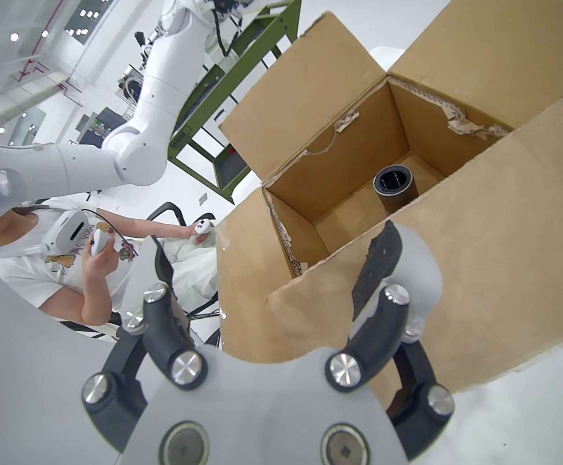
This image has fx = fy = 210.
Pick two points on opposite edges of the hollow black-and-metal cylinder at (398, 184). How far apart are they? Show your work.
Physical size ≈ 5.0 cm
Endpoints: (378, 195), (413, 177)
Apparent size = √((413 − 378)² + (195 − 177)²) = 39 px
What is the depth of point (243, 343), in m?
0.235
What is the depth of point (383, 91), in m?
0.270
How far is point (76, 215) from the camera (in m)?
0.602
